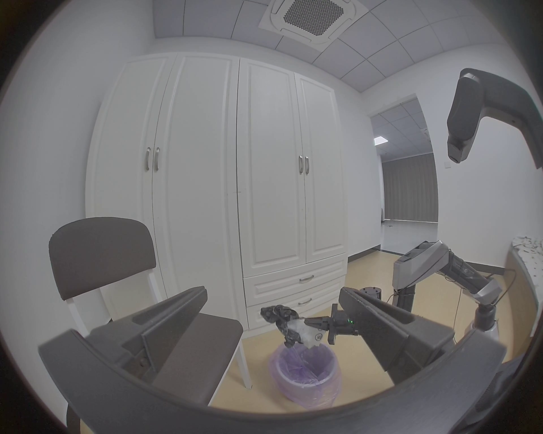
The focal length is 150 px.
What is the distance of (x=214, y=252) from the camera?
665mm

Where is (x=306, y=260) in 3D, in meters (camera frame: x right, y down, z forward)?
(0.217, 0.266, 0.882)

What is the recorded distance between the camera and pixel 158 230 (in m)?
0.559

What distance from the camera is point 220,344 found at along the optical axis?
0.315 metres

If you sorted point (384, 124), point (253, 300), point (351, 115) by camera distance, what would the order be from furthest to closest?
1. point (384, 124)
2. point (351, 115)
3. point (253, 300)

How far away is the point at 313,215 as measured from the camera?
885 millimetres

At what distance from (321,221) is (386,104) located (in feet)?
8.390

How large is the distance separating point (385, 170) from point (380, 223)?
15.027ft

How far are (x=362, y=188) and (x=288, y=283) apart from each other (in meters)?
1.827

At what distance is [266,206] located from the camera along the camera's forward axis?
2.491ft

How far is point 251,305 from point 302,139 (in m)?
1.028

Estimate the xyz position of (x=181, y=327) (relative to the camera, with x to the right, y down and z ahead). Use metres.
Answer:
(-0.049, 0.060, 0.061)

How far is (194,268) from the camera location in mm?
630

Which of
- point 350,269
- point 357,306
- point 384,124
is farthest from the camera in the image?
point 384,124

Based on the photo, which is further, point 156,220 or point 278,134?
point 278,134

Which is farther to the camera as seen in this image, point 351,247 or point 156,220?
point 351,247

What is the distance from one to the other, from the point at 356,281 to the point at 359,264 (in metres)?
0.535

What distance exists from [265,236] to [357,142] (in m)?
2.090

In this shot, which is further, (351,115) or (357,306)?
(351,115)

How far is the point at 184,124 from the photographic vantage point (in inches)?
22.30

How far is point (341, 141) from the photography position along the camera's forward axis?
952 mm

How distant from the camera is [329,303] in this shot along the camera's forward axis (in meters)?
1.003

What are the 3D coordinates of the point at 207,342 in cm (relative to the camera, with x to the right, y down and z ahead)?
(-18.0, 35.0, 31.4)
